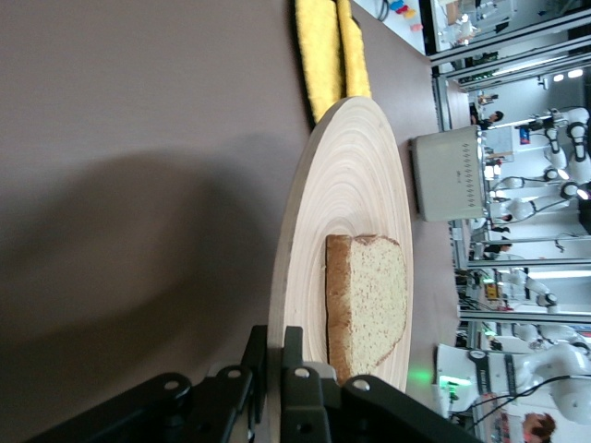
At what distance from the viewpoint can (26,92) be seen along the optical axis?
179 mm

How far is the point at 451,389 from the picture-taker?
3.418ft

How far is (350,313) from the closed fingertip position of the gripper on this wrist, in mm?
95

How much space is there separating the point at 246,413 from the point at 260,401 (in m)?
0.025

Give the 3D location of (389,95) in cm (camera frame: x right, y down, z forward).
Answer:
(21.6, -30.9, 84.7)

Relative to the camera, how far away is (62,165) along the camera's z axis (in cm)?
19.1

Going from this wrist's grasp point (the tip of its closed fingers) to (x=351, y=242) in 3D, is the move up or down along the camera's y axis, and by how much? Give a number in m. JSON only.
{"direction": "up", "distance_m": 0.051}

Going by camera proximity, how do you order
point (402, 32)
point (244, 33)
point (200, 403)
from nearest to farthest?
1. point (200, 403)
2. point (244, 33)
3. point (402, 32)

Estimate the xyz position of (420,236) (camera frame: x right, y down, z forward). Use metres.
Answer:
(0.350, 0.032, 1.024)

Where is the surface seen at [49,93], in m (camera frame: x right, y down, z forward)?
(-0.132, -0.070, 0.189)

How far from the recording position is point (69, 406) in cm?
18.2

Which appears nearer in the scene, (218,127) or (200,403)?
(200,403)

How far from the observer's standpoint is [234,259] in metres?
0.310

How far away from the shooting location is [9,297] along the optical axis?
163 mm

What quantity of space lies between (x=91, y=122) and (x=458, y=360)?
3.812ft

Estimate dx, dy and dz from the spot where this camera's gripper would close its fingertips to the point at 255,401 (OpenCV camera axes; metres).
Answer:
(-0.005, 0.002, -0.035)

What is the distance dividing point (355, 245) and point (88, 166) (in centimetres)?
17.6

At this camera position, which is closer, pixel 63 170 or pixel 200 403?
pixel 200 403

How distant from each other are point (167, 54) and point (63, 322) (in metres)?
0.196

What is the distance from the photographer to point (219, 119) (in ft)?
1.012

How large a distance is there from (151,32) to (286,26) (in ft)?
0.723

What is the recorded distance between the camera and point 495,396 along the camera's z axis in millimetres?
1039

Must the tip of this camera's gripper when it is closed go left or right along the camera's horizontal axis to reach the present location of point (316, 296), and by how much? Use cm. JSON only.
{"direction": "right", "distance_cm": 2.2}

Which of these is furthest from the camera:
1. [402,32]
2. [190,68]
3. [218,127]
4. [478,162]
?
[402,32]

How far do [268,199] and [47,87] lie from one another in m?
0.208

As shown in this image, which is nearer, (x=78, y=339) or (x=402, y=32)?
(x=78, y=339)

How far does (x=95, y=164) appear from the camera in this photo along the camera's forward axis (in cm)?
20.7
